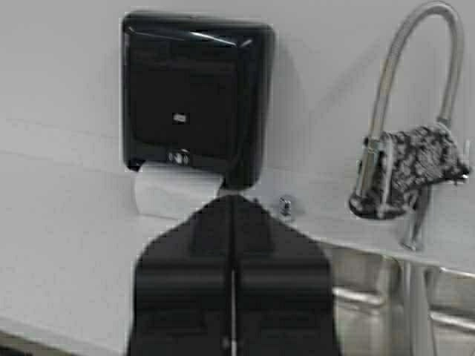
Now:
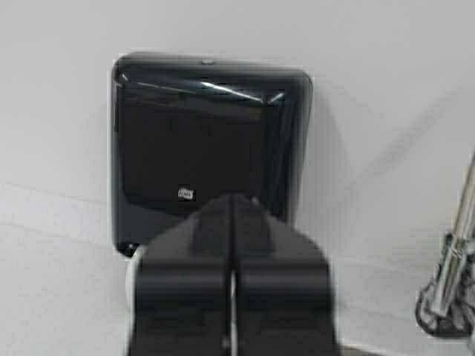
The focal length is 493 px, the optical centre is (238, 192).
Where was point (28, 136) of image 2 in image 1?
[49, 83]
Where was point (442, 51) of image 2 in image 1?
[373, 8]
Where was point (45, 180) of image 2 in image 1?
[63, 119]
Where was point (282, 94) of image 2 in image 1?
[251, 40]
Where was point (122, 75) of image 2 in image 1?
[128, 27]
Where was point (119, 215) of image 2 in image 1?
[128, 138]
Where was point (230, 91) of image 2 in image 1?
[212, 38]
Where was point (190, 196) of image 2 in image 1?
[183, 120]
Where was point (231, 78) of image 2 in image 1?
[213, 28]
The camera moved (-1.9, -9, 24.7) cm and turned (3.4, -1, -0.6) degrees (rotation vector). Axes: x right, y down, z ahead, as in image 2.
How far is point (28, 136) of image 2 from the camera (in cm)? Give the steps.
Match in image 1: (49, 83)
Lens distortion: small
With the camera's turn undone = (49, 83) rotated by (-3.4, 1, 0.6) degrees = (62, 112)
Disparity in x = 62 − 28 = 34 px
Pixels from centre = 62 − 238 = -176 px
Depth = (focal length × move right − pixels from centre × move ahead) / disparity = (493 × (-1.9) − (-176) × 24.7) / 34 = (-936.7 − (-4347.2)) / 34 = 3410.5 / 34 = 100.3 cm
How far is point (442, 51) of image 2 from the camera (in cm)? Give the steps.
Match in image 1: (373, 8)
Lens distortion: small
With the camera's turn undone = (373, 8) rotated by (-3.4, 1, 0.6) degrees = (381, 41)
Disparity in x = 381 − 442 = -61 px
Pixels from centre = 381 − 238 = 143 px
Depth = (focal length × move right − pixels from centre × move ahead) / disparity = (493 × (-1.9) − 143 × 24.7) / (-61) = (-936.7 − 3532.1) / (-61) = -4468.8 / (-61) = 73.3 cm
